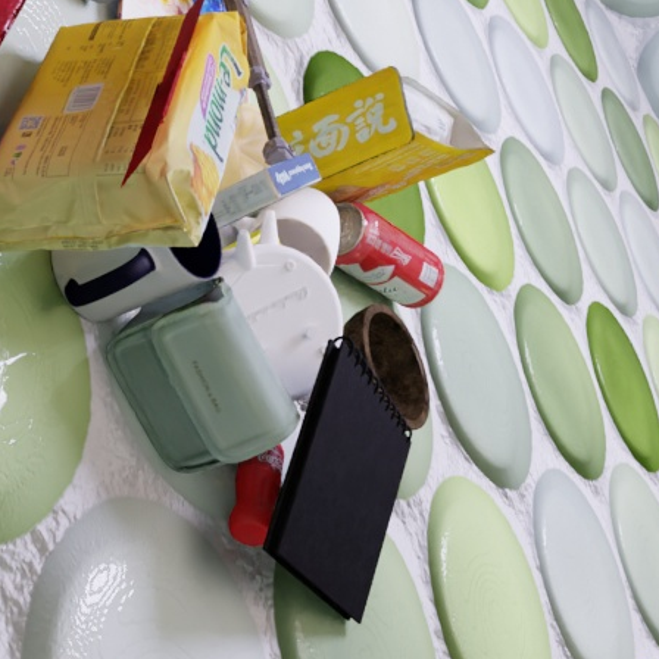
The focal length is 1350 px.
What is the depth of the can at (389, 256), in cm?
137.3
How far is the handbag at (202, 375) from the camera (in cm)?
97.7
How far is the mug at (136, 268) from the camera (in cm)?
96.0
